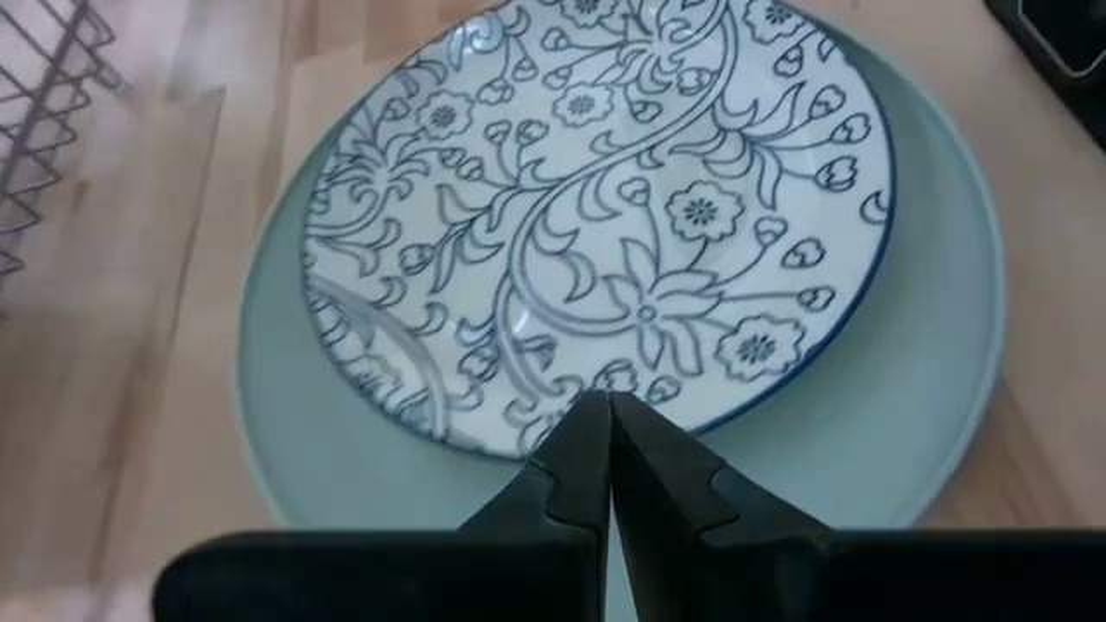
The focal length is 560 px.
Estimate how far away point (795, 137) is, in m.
0.196
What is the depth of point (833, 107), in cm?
19.2
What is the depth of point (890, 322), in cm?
17.0
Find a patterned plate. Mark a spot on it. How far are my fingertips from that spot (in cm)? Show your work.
Where the fingertips would meet: at (610, 414), depth: about 11.0 cm
Patterned plate: at (597, 223), depth: about 20.7 cm
Ahead = object depth - fingertip depth = 20.7 - 11.0 = 9.7 cm
Right of the fingertips: about 0.4 cm
Down from the fingertips: about -5.3 cm
Straight-line distance = sqrt(ahead^2 + right^2 + down^2) = sqrt(9.7^2 + 0.4^2 + (-5.3)^2) = 11.1 cm
